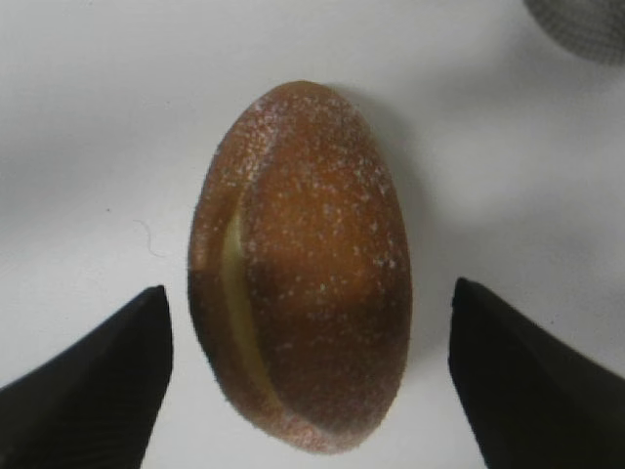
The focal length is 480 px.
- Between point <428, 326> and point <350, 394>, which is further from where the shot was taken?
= point <428, 326>
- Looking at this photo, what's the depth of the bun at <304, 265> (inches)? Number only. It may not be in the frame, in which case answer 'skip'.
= 4.5
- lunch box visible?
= no
